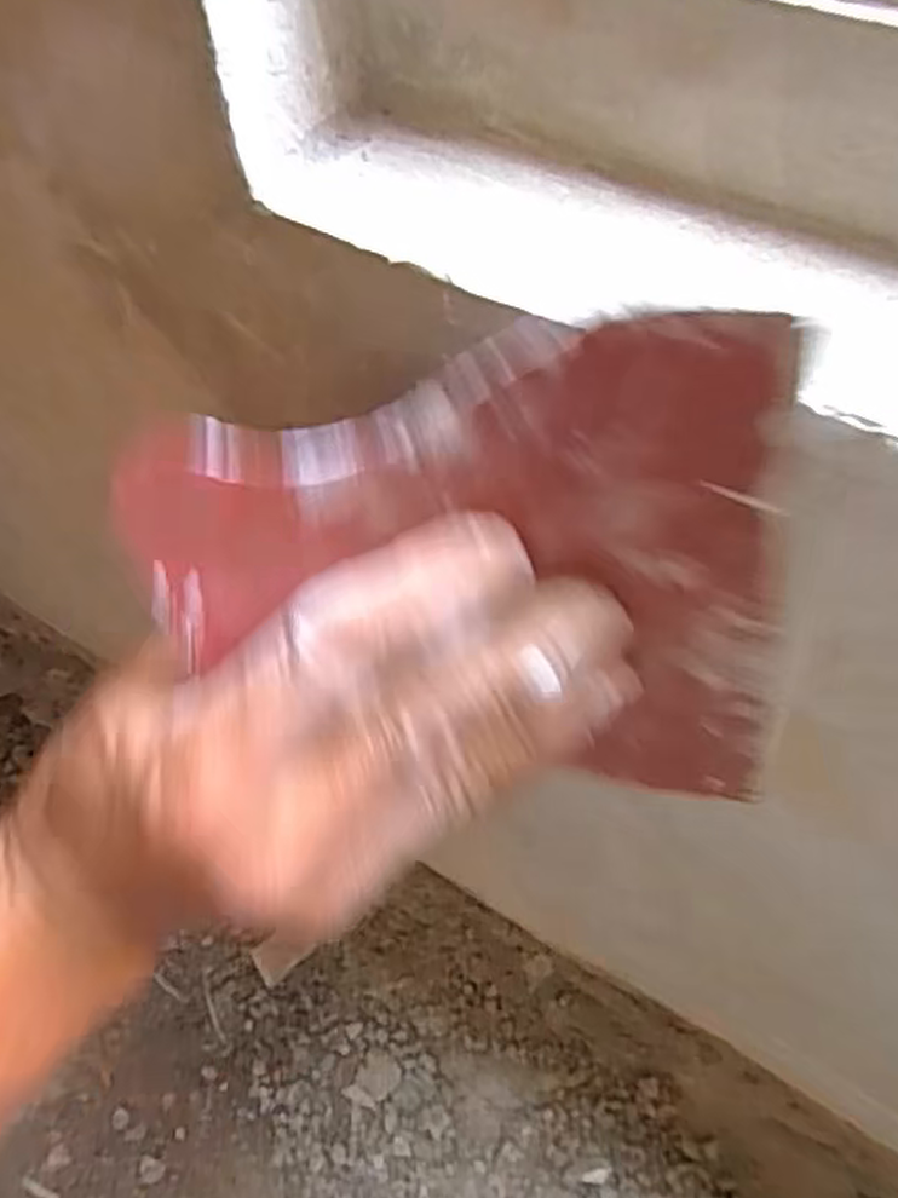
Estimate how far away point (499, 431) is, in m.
0.207
